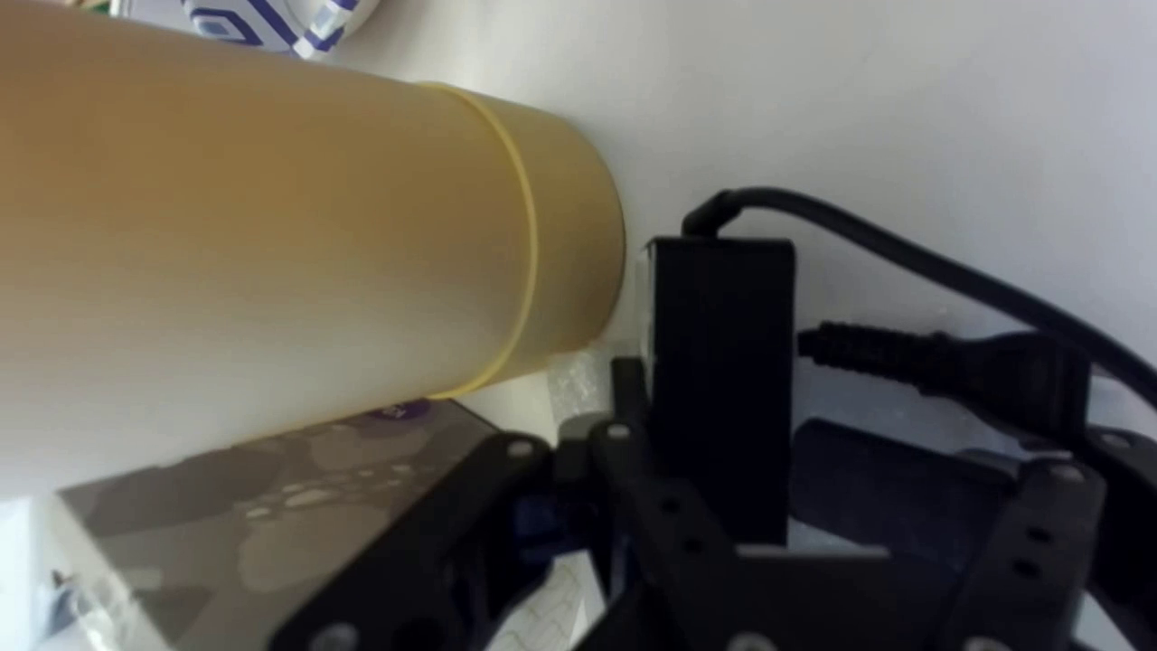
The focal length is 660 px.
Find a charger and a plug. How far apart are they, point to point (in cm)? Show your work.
Charger: at (723, 362), depth ≈ 14.0 cm
Plug: at (985, 366), depth ≈ 13.6 cm
Offset across the image ≈ 5.3 cm
Depth offset = 14.0 - 13.6 = 0.4 cm
Total distance = √(offset across the image² + depth offset²) = √(5.3² + 0.4²) = 5.3 cm
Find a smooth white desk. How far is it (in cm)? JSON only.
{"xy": [904, 108], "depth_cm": 15.8}
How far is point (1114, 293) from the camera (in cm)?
14.0
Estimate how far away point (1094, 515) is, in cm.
10.0
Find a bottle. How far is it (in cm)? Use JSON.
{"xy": [316, 253], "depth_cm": 12.2}
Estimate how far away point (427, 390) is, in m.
0.174
